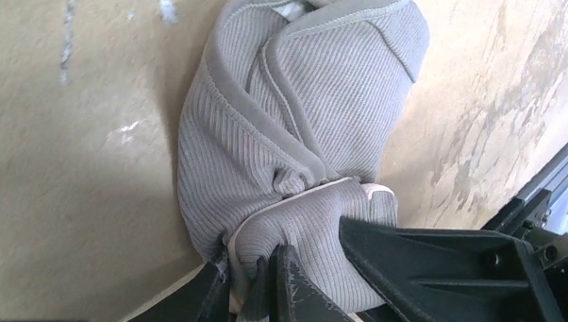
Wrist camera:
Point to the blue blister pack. I don't see any blue blister pack in this image.
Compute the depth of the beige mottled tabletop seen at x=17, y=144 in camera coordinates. 0.097 metres
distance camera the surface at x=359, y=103 0.162 metres
